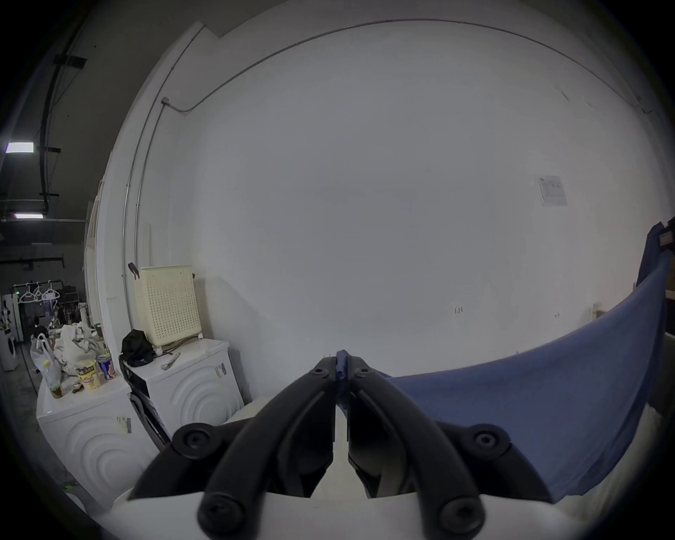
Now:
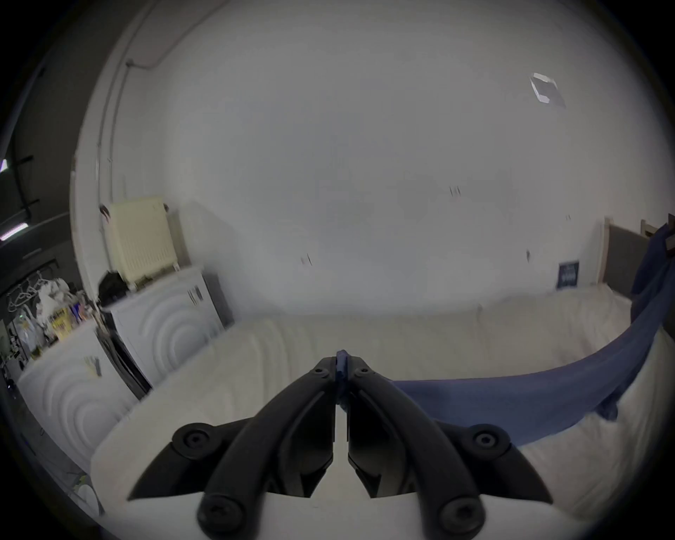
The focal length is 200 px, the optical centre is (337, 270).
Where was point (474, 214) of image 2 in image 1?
[473, 329]
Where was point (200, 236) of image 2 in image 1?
[226, 313]
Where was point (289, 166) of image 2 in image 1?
[320, 277]
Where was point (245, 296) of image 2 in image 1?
[265, 374]
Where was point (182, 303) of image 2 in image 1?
[209, 376]
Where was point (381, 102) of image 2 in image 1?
[406, 229]
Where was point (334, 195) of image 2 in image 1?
[358, 310]
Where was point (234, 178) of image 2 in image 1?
[266, 273]
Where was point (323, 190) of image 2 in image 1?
[349, 304]
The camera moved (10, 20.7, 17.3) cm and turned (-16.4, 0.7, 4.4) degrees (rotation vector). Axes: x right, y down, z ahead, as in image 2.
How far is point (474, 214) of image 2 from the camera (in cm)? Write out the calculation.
Same point in image 1: (473, 329)
Lens distortion: too large to triangulate
Depth by eye ≈ 61.9 cm
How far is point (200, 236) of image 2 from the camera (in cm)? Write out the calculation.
Same point in image 1: (226, 313)
Lens distortion: too large to triangulate
Depth by eye ≈ 102.8 cm
